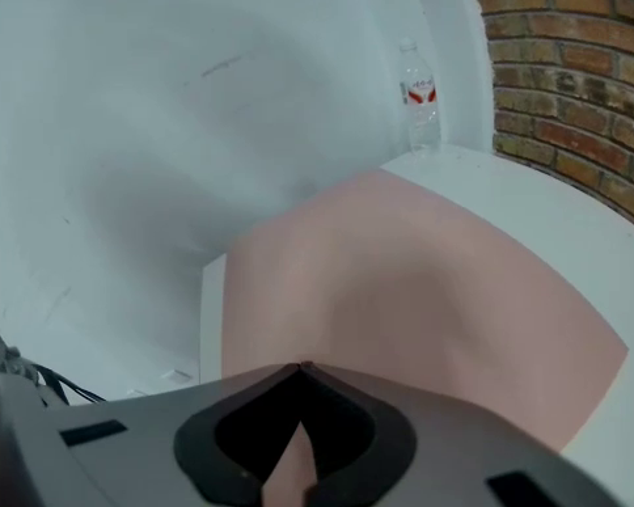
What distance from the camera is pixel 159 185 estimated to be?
1.068 feet

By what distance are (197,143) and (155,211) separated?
166 mm

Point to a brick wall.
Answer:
(583,67)

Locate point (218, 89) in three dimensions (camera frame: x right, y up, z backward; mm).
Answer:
(-179, 316, -295)

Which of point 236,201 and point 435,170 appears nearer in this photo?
point 435,170

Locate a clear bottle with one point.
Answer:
(418, 100)

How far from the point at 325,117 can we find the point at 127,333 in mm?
697

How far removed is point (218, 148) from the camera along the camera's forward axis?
0.347m

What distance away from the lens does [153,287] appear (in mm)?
375

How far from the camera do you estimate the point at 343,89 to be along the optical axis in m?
0.378

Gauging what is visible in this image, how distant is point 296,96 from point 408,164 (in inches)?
10.37

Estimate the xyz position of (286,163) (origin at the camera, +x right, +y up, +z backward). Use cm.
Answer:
(-6.5, 19.8, -41.4)

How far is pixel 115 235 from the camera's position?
0.994ft

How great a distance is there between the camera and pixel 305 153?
0.421 meters

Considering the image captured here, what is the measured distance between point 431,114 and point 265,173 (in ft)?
1.143

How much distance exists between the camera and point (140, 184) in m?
0.306

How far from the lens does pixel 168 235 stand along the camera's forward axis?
14.51 inches

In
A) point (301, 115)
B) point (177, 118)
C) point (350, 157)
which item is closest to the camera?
point (177, 118)
